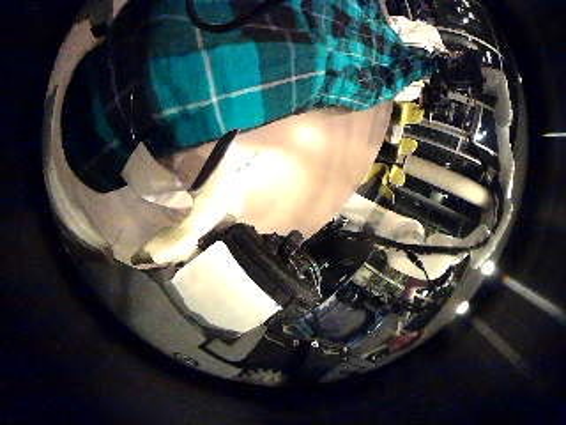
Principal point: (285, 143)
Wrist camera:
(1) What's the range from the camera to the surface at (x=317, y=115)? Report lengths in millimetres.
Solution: 165 mm
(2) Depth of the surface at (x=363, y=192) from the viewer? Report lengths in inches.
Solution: 113.1 in
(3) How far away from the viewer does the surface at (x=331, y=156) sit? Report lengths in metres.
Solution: 0.211 m
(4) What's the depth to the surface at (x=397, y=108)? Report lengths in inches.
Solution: 84.3 in
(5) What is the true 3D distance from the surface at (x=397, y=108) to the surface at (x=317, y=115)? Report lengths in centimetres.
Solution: 303.9 cm
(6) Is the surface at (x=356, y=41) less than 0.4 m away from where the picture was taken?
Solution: yes
